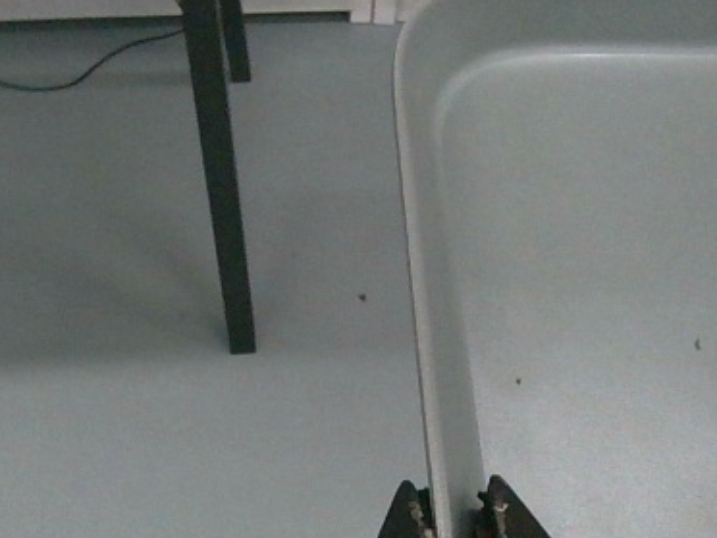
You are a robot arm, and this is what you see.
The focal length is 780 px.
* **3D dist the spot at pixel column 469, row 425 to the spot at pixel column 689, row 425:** 3.2 cm
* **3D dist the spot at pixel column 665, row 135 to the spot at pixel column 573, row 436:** 6.7 cm
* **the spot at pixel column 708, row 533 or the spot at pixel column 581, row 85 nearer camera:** the spot at pixel column 708, row 533
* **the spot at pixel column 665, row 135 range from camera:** 14.7 cm
